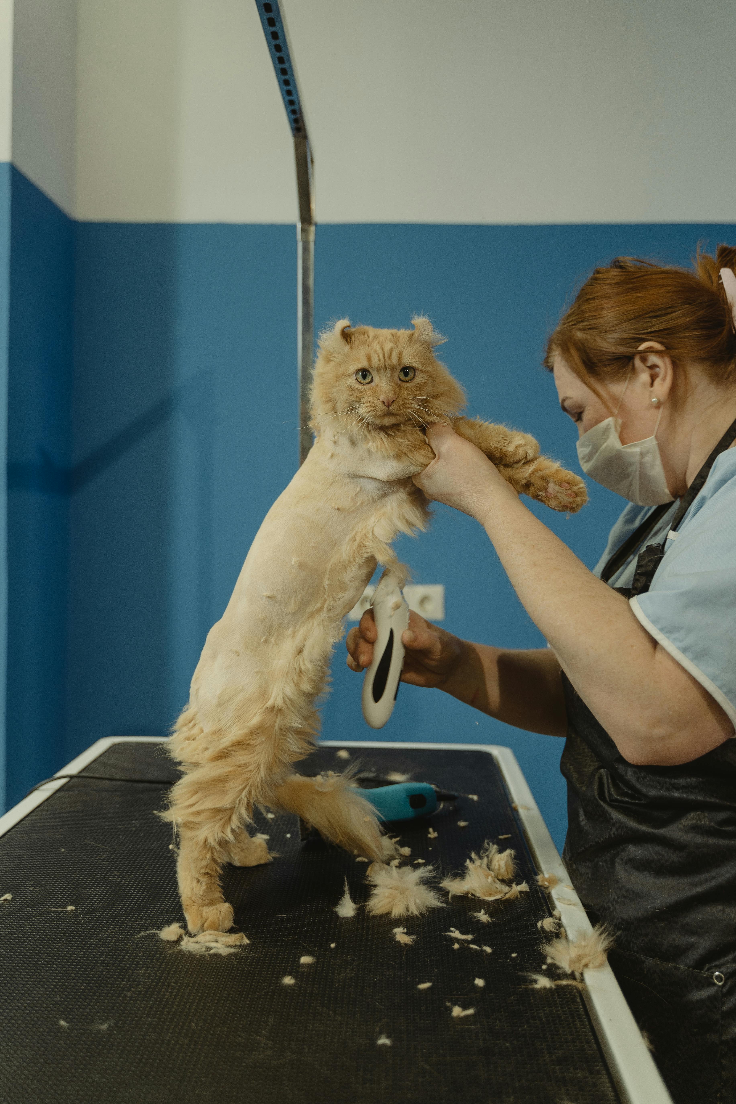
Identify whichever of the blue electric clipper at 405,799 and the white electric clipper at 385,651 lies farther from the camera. the blue electric clipper
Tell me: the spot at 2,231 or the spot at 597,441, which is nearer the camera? the spot at 597,441
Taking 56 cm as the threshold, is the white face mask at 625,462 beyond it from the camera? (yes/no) yes
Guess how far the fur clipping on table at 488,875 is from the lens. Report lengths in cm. 91.4 cm
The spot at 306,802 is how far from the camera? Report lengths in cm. 91.8 cm
